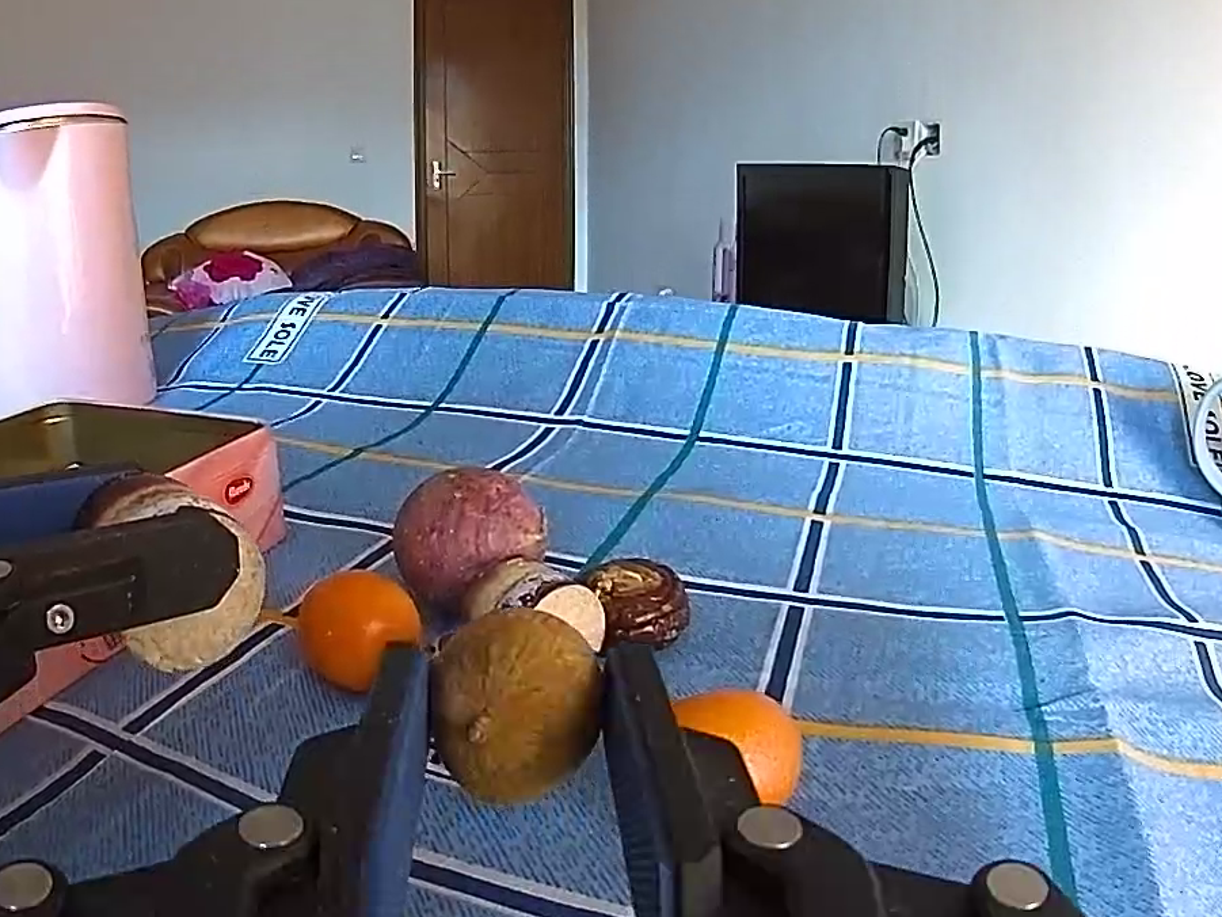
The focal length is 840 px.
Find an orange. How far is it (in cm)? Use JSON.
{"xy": [752, 719], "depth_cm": 16.8}
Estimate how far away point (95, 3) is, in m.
3.66
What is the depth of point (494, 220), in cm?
452.7
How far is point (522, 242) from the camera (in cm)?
459.3
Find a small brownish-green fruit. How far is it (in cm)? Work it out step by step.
Position in the image: (517, 670)
Edges: (516, 609), (516, 802)
Apparent span = 802 - 609 = 193 px
Actual span ≈ 2.8 cm
Depth = focal length * actual span / apparent span = 840 * 2.8 / 193 = 12.2 cm
